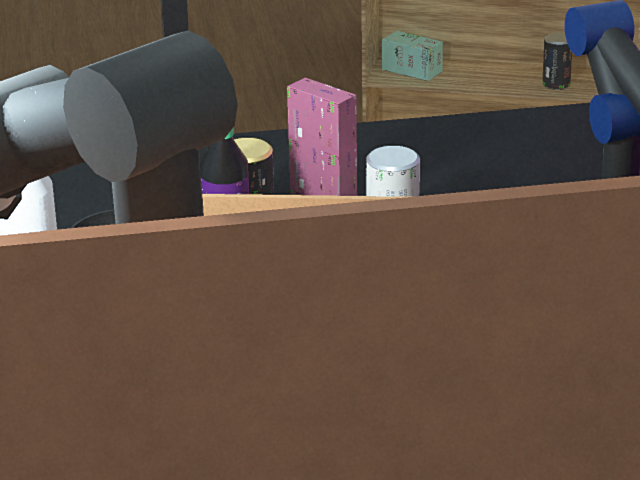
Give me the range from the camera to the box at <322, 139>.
2.52 m.
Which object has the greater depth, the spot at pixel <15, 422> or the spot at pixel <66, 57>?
The spot at pixel <66, 57>.
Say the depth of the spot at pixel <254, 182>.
2.51 m.
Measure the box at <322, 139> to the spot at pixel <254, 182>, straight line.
0.11 m.
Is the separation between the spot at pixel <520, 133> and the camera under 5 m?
Yes.
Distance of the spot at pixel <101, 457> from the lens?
1.63 m.
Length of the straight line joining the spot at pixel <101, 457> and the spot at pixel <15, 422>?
0.09 m.
